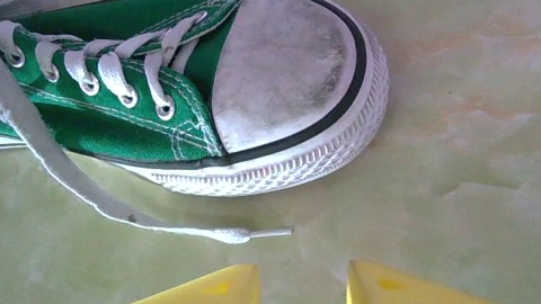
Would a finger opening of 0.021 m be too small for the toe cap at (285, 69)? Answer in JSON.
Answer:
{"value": true}
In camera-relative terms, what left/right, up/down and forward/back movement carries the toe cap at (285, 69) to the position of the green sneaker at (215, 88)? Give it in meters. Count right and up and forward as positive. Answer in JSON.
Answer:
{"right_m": -0.025, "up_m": -0.006, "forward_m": 0.004}
